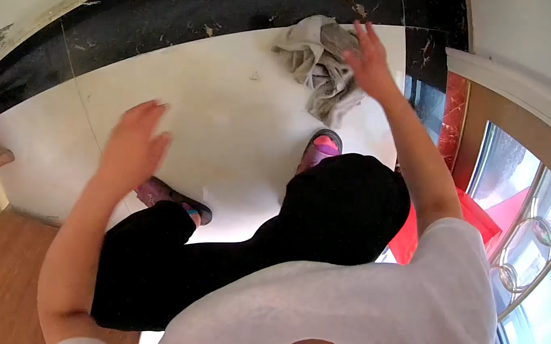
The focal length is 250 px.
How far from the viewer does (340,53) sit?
42.1 centimetres

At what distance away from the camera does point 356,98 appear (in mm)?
501

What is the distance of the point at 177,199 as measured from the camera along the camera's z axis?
2.008 feet

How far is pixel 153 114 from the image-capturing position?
297 mm

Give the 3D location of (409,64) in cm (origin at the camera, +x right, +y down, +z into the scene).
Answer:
(33.1, -24.5, 48.6)

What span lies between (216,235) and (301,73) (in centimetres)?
43.3

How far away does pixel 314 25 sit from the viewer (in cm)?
39.0

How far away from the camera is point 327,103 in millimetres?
522

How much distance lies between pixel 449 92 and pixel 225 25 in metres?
0.607

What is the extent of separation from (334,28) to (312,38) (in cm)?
7.7

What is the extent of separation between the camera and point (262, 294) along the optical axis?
239 millimetres

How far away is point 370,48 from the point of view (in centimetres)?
36.9

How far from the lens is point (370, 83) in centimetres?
37.6

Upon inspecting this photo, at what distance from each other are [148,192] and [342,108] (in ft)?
1.704

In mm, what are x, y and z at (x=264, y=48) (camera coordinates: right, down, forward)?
(-17, -248, 452)

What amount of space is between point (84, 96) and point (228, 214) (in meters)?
0.512

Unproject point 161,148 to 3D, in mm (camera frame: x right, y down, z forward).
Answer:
(-146, -29, 293)
